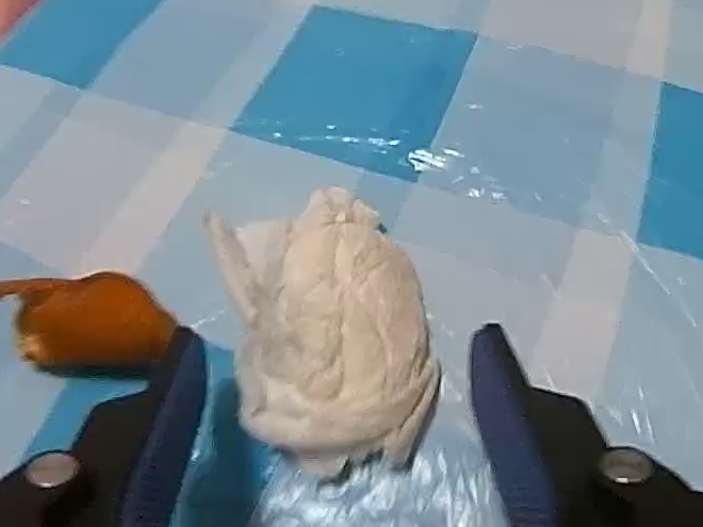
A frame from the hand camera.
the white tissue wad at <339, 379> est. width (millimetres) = 39
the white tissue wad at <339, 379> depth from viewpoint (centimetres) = 12
